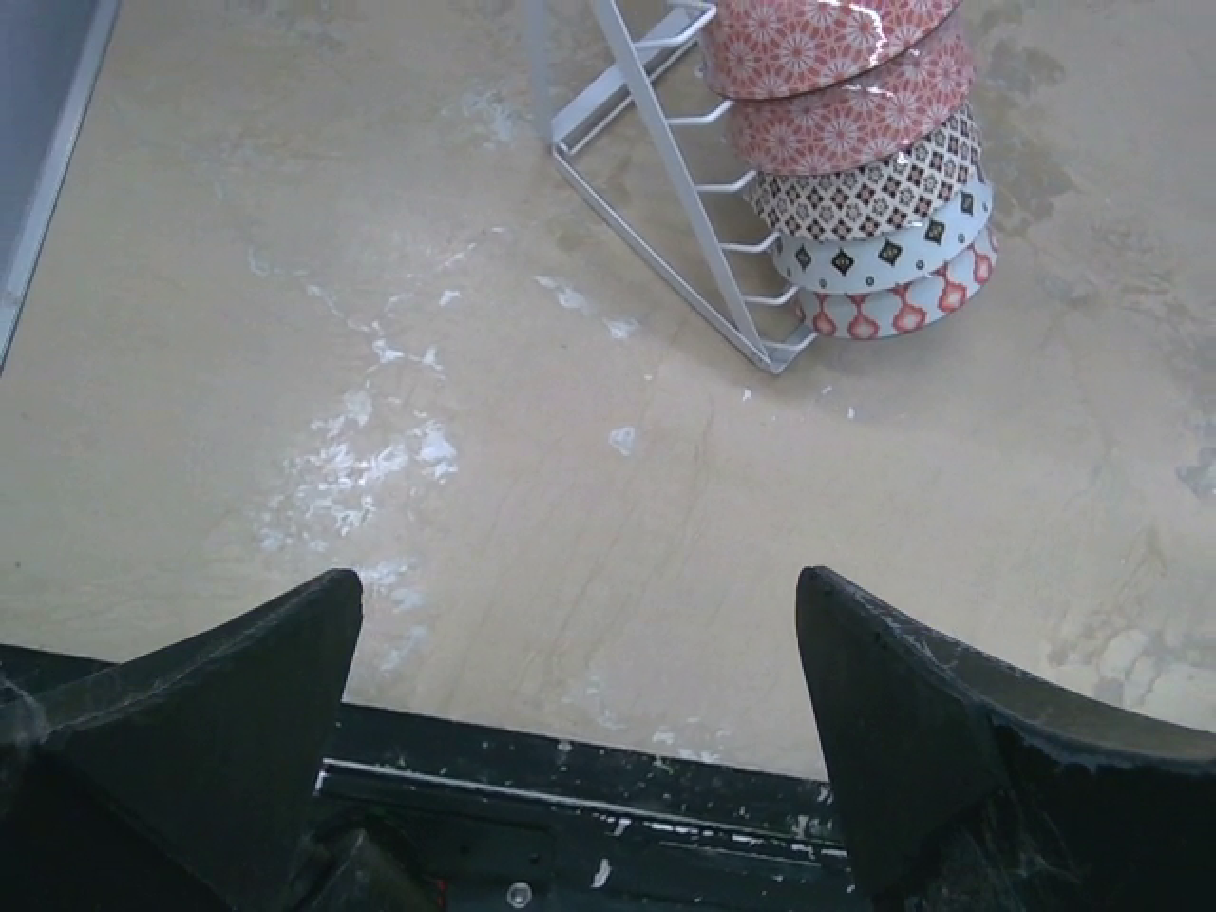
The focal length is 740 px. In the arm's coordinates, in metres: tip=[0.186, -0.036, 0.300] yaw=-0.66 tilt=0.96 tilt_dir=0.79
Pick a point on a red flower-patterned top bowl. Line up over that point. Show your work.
Red flower-patterned top bowl: at (770, 48)
Where the gripper would land: (512, 561)
Error right in the image ~ 0.092 m
Error up in the image ~ 0.209 m
Image right, in the arm's axes = (cos(yaw), sin(yaw)) = (cos(-0.66), sin(-0.66)) = (0.790, -0.613)
Image up, in the arm's axes = (-sin(yaw), cos(yaw)) = (0.613, 0.790)
Move = error right * image right + error up * image up = 0.092 * (0.790, -0.613) + 0.209 * (0.613, 0.790) = (0.201, 0.109) m
Goal = tip + move = (0.186, -0.036) + (0.201, 0.109) = (0.387, 0.073) m
Length of the move = sqrt(0.201**2 + 0.109**2) = 0.229 m
Already lined up (within 0.02 m)? 0.229 >= 0.02, so no
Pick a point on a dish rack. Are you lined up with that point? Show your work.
Dish rack: at (572, 128)
Where the gripper would land: (512, 561)
Error right in the image ~ 0.031 m
Error up in the image ~ 0.261 m
Image right, in the arm's axes = (cos(yaw), sin(yaw)) = (cos(-0.66), sin(-0.66)) = (0.790, -0.613)
Image up, in the arm's axes = (-sin(yaw), cos(yaw)) = (0.613, 0.790)
Move = error right * image right + error up * image up = 0.031 * (0.790, -0.613) + 0.261 * (0.613, 0.790) = (0.184, 0.187) m
Goal = tip + move = (0.186, -0.036) + (0.184, 0.187) = (0.370, 0.151) m
Length of the move = sqrt(0.184**2 + 0.187**2) = 0.262 m
Lined up (within 0.02 m)? 0.262 >= 0.02, so no
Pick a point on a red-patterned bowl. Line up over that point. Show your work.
Red-patterned bowl: at (859, 122)
Where the gripper would land: (512, 561)
Error right in the image ~ 0.136 m
Error up in the image ~ 0.187 m
Image right, in the arm's axes = (cos(yaw), sin(yaw)) = (cos(-0.66), sin(-0.66)) = (0.790, -0.613)
Image up, in the arm's axes = (-sin(yaw), cos(yaw)) = (0.613, 0.790)
Move = error right * image right + error up * image up = 0.136 * (0.790, -0.613) + 0.187 * (0.613, 0.790) = (0.222, 0.064) m
Goal = tip + move = (0.186, -0.036) + (0.222, 0.064) = (0.408, 0.028) m
Length of the move = sqrt(0.222**2 + 0.064**2) = 0.231 m
Already lined up (within 0.02 m)? 0.231 >= 0.02, so no
